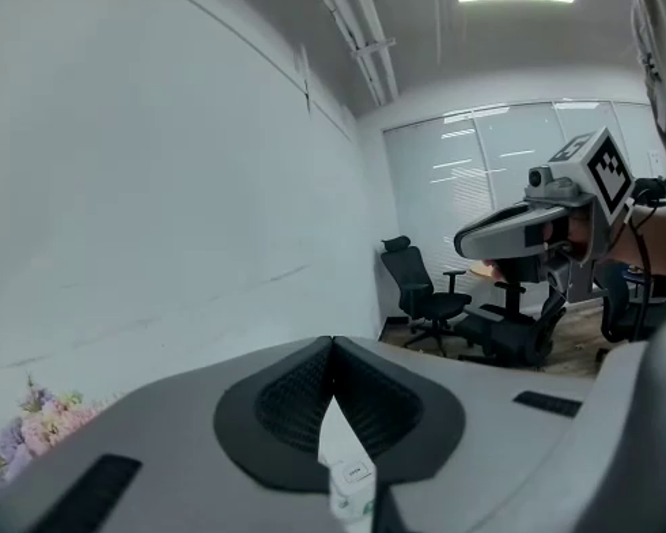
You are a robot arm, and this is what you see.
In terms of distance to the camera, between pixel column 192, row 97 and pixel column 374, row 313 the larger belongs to pixel column 374, row 313.
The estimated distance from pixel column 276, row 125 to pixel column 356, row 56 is 115.0 cm.
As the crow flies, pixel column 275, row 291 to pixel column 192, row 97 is 66.5 cm.
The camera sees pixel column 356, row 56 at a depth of 108.7 cm.
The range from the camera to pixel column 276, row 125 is 73.8 cm.
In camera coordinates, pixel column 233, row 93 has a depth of 51.1 cm.
